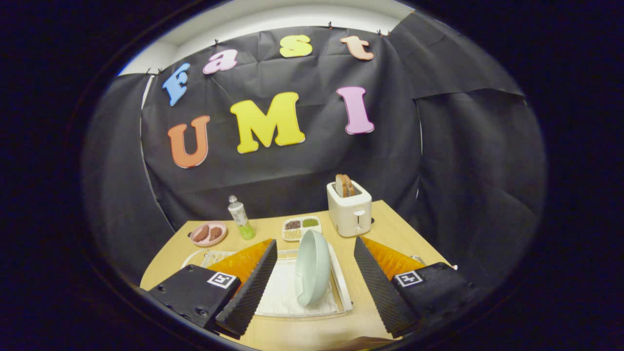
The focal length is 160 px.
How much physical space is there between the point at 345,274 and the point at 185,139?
3.452ft

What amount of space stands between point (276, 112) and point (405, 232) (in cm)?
84.7

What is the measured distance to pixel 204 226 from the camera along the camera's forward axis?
622 mm

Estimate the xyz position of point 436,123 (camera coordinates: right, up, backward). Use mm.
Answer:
(685, 372, -636)

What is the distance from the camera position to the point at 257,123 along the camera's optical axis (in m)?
0.708

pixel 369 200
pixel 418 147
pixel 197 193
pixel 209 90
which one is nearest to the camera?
pixel 369 200

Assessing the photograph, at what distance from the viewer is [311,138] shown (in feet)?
2.541

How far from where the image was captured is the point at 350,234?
1.749 ft

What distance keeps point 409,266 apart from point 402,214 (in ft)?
3.706

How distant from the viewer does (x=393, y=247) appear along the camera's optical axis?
432mm

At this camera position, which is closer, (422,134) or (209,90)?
(209,90)

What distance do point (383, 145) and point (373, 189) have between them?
315mm

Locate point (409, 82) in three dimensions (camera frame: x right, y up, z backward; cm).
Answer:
(60.6, 73.4, -68.2)

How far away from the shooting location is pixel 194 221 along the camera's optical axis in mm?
716

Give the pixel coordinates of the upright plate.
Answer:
(312, 267)

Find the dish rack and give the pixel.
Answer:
[341, 287]

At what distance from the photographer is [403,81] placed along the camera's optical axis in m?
0.701

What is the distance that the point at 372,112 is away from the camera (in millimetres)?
774

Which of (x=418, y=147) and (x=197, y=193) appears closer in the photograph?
(x=197, y=193)
